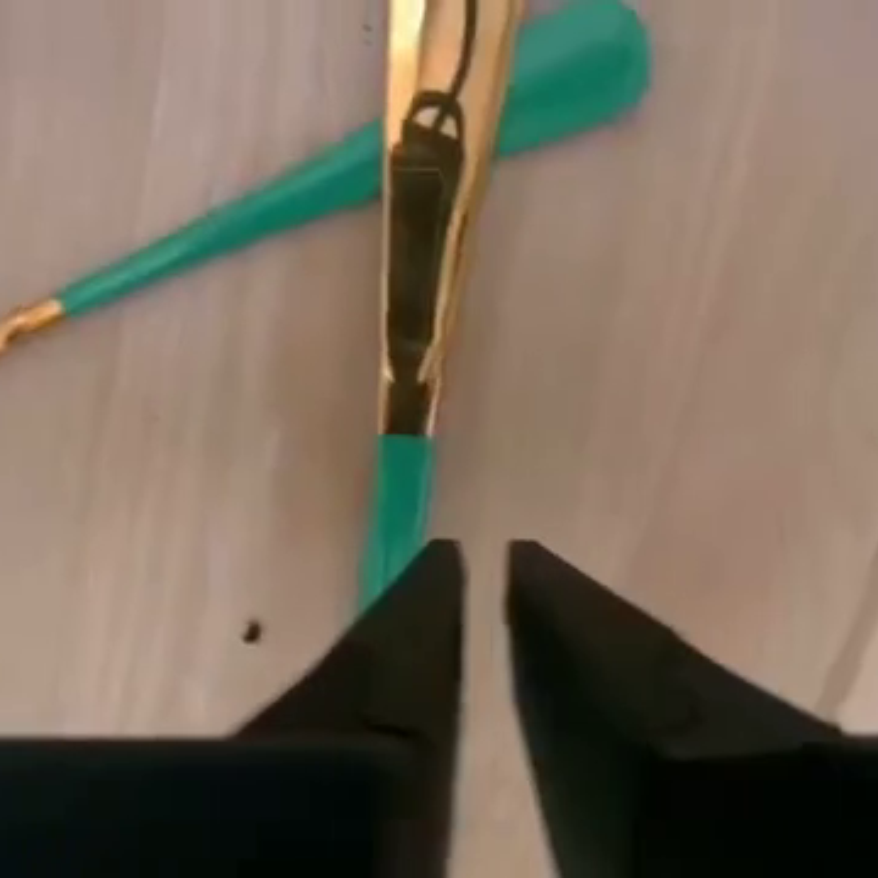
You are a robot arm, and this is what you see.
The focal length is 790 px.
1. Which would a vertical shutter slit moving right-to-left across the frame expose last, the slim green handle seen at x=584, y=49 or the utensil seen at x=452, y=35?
the utensil
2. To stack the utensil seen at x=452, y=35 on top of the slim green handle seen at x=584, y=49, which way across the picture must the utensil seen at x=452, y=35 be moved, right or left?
right
